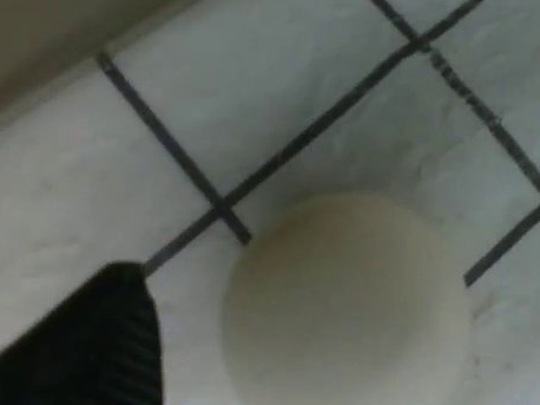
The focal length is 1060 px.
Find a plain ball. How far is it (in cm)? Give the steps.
Position in the image: (348, 312)
Edges: (245, 404), (449, 247)
Size in the image = sqrt((449 - 245)^2 + (404 - 247)^2) = 257 px
Actual size: about 4.2 cm
Distance = focal length * actual size / size in the image = 1060 * 4.2 / 257 = 17.3 cm
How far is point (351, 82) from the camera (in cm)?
20.3
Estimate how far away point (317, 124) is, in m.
0.20
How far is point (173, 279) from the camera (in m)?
0.19
